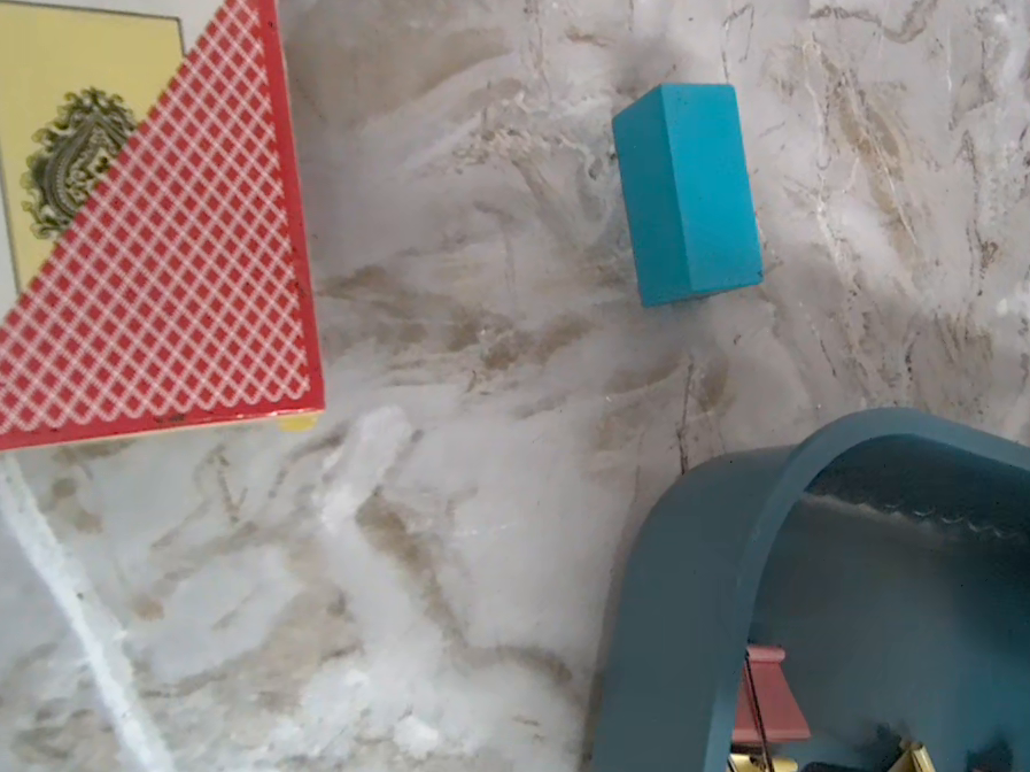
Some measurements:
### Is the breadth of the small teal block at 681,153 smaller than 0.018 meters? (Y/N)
N

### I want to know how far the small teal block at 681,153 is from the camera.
19.8 centimeters

